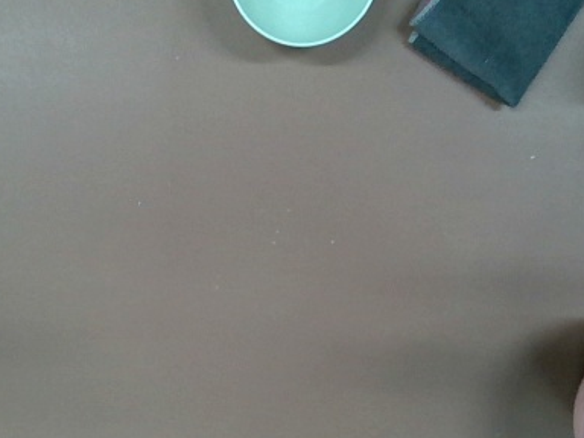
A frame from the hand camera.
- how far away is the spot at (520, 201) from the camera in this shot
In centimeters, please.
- It's roughly 55.2 cm from the lens.
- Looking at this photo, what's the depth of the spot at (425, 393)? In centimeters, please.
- About 57.5 cm.
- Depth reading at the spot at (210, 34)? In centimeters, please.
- I'd say 52.1 cm.
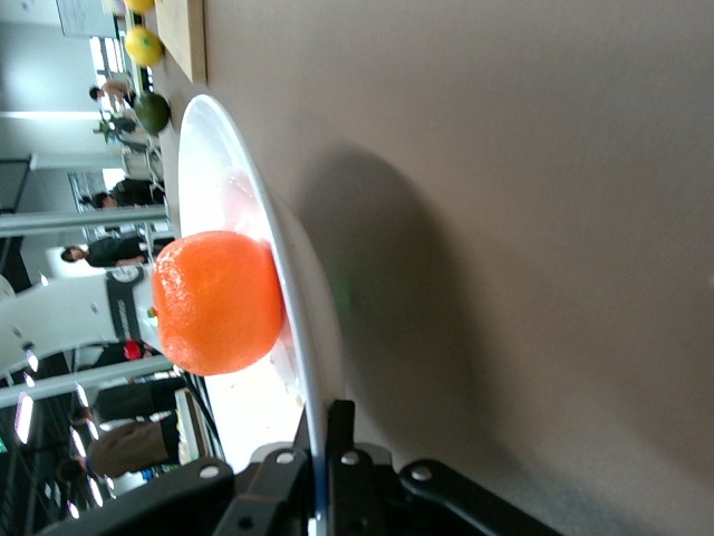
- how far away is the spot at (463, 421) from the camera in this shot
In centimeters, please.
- It's roughly 15.3 cm from the lens.
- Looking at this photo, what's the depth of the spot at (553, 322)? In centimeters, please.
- About 11.3 cm.
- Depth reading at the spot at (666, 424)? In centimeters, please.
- I'd say 9.1 cm.
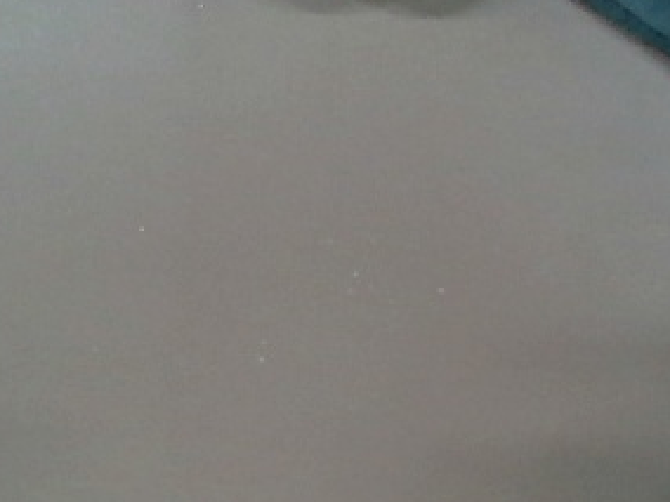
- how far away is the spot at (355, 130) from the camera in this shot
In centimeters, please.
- It's roughly 53.7 cm from the lens.
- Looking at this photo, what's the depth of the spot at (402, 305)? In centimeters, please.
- About 55.1 cm.
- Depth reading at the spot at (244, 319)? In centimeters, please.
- I'd say 55.3 cm.
